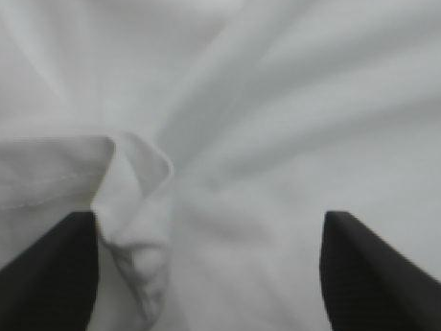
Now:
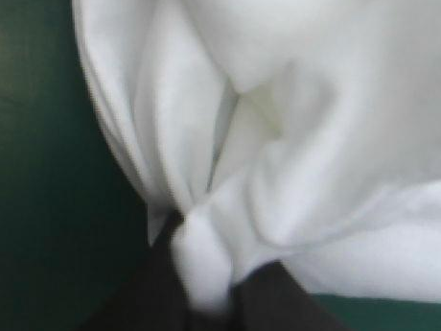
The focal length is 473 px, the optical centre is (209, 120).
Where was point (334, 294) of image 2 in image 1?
out of view
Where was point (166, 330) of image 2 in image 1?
on the gripper
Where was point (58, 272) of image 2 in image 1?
out of view
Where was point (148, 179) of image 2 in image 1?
out of view
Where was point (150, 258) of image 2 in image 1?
on the gripper
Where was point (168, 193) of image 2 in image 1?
out of view
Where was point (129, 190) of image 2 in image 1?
out of view
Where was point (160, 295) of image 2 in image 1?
on the gripper
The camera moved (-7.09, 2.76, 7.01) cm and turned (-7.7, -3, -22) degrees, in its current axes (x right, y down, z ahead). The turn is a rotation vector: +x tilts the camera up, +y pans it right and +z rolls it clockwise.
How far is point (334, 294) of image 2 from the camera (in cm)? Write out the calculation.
Same point in image 1: out of view, so can't triangulate
Estimated depth ≈ 12.7 cm
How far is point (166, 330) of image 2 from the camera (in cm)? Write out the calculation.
Same point in image 1: it moves with the camera, so can't triangulate
Estimated depth ≈ 6.9 cm
